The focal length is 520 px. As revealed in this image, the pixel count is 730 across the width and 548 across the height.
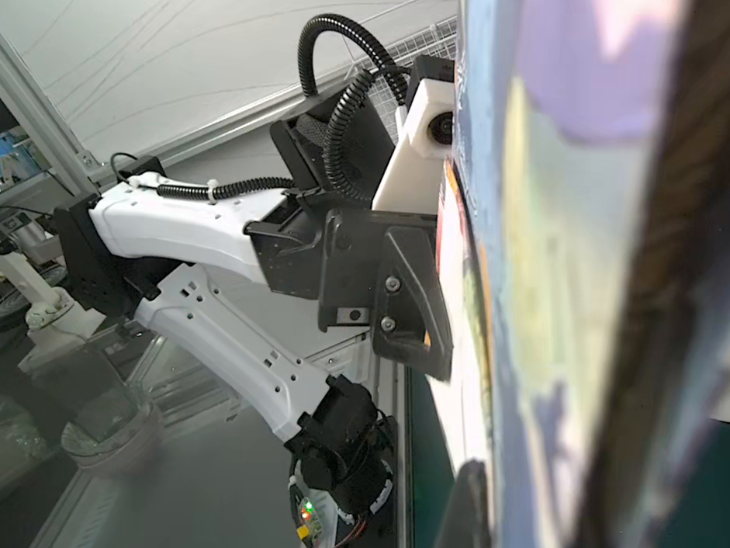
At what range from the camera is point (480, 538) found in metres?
0.077

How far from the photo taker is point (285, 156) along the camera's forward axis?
0.354 metres

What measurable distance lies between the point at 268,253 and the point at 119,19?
0.507 m

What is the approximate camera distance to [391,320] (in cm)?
28.3

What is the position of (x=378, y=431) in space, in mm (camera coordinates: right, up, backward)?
(26, -175, -683)

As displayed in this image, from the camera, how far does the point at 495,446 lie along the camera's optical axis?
9.3cm

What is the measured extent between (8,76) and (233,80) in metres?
0.273

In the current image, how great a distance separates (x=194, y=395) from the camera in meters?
1.024

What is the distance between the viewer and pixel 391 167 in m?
0.277

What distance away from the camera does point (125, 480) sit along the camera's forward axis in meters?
0.934

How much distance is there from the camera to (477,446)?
10.1 cm

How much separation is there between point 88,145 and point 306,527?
554 mm

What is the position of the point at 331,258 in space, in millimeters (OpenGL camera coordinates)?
(-15, 10, -306)

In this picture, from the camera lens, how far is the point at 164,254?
0.483m

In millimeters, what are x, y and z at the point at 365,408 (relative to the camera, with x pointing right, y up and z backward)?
(8, -133, -609)

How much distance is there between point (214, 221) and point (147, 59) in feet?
1.389

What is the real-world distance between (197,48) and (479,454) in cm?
74.5

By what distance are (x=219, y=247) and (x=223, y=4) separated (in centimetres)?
41.5
